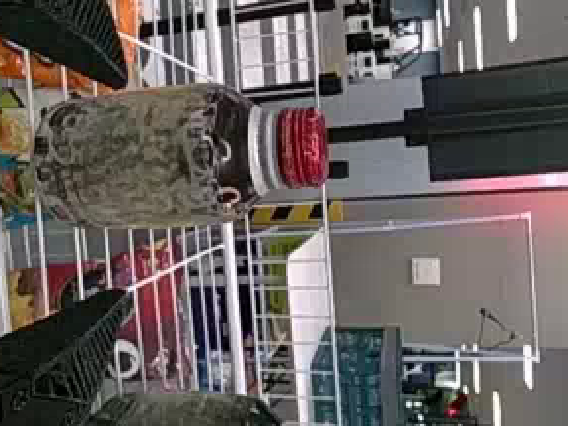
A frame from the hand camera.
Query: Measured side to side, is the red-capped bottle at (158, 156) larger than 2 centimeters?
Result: yes
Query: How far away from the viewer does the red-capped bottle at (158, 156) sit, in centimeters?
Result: 17.6 centimeters
